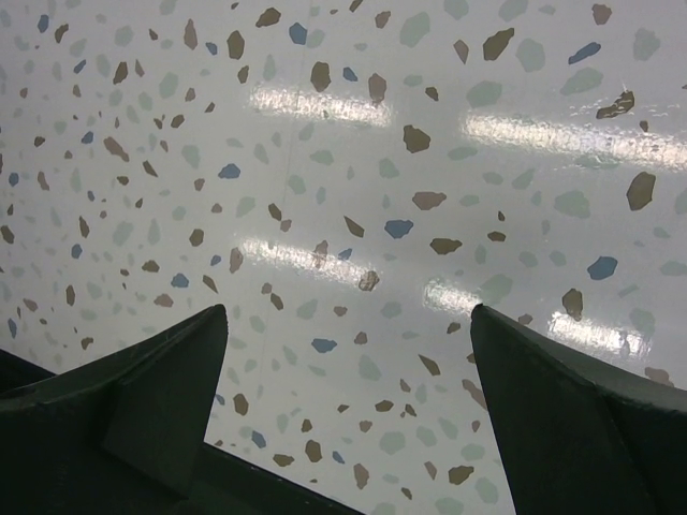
Input: Work out how far point (284,61) is from the camera's viewpoint. Answer in centimeters.
Output: 28.6 cm
Input: 15 cm: is point (54,65) farther than that from the camera?
Output: yes
Input: Who's farther from the camera here, point (440,423) or point (254,432)?
Output: point (254,432)
Input: Distance from point (440,423) to point (254,432) in centimeters?
Output: 15.5 cm
Input: the depth at point (355,324) in centimeters?
Output: 29.8 cm
Input: what depth is point (278,332) at
Answer in centimeters.
Output: 32.1 cm
Input: What depth would a depth sensor at the camera report for point (148,250) in centimeters?
Output: 35.5 cm
